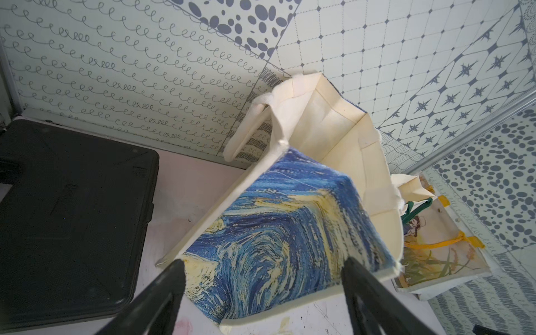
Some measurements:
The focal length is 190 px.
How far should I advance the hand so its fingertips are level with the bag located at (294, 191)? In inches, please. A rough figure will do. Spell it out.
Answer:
Three inches.
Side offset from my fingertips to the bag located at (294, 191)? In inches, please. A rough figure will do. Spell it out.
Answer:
One inch to the right.
